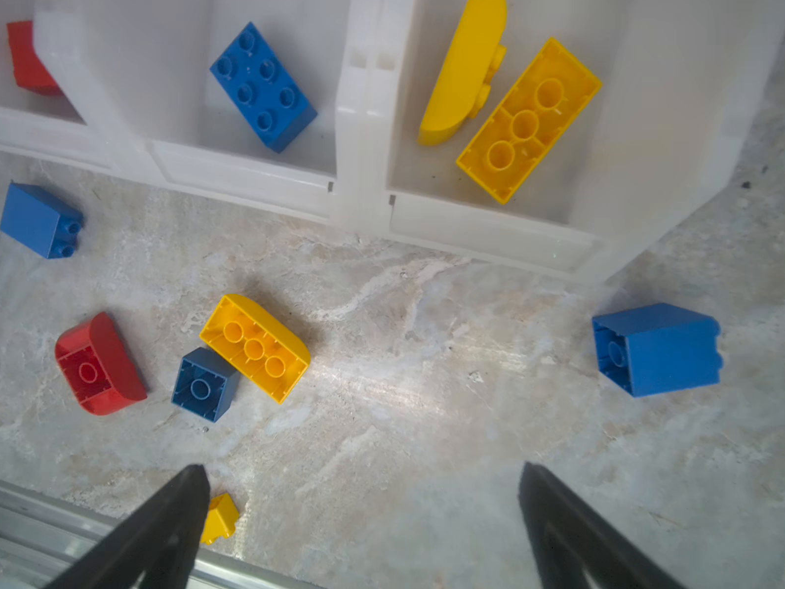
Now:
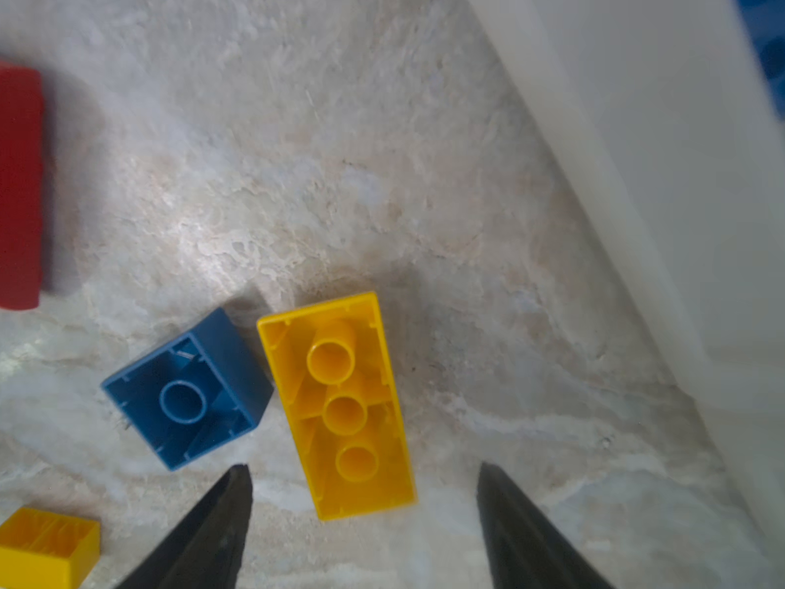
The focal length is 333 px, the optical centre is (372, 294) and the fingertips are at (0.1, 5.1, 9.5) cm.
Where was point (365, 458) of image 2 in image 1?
[278, 362]
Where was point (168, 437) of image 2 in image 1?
[203, 408]
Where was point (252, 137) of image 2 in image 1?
[172, 277]
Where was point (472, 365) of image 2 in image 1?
[311, 291]
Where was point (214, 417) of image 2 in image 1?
[220, 391]
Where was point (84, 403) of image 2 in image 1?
[187, 432]
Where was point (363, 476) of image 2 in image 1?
[281, 372]
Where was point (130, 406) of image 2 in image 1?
[185, 404]
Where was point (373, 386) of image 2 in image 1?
[258, 329]
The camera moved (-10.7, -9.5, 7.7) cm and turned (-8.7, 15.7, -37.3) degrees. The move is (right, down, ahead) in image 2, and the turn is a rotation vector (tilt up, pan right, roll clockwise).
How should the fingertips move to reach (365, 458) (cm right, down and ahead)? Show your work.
Same point in image 1: (278, 362)
Lens distortion: small
Corrected for the turn = (278, 362) rotated by (8.7, -15.7, 37.3) degrees = (166, 208)
Parallax in y = 208 − 458 = -250 px
Pixels from centre = 208 − 294 = -86 px
Depth = (focal length × move down − pixels from centre × move ahead) / parallax = (333 × (-9.5) − (-86) × 7.7) / (-250) = (-3163.5 − (-662.2)) / (-250) = -2501.3 / (-250) = 10.0 cm
Right of the camera ≈ -0.2 cm
Down from the camera ≈ 4.6 cm
Offset = (right, down, depth) − fingertips = (-0.2, 4.6, 10.0) − (0.1, 5.1, 9.5) = (-0.3, -0.5, 0.5) cm
Would the fingertips close on that exact spot? maybe
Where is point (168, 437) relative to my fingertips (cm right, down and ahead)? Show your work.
Same point in image 1: (203, 408)
Lens distortion: small
Corrected for the turn = (203, 408) rotated by (8.7, -15.7, 37.3) degrees = (47, 193)
Parallax in y = 193 − 437 = -244 px
Pixels from centre = 193 − 294 = -101 px
Depth = (focal length × move down − pixels from centre × move ahead) / parallax = (333 × (-9.5) − (-101) × 7.7) / (-244) = (-3163.5 − (-777.7)) / (-244) = -2385.8 / (-244) = 9.8 cm
Right of the camera ≈ -6.0 cm
Down from the camera ≈ 3.9 cm
Offset = (right, down, depth) − fingertips = (-6.0, 3.9, 9.8) − (0.1, 5.1, 9.5) = (-6.1, -1.2, 0.3) cm
Would the fingertips close on that exact spot? no
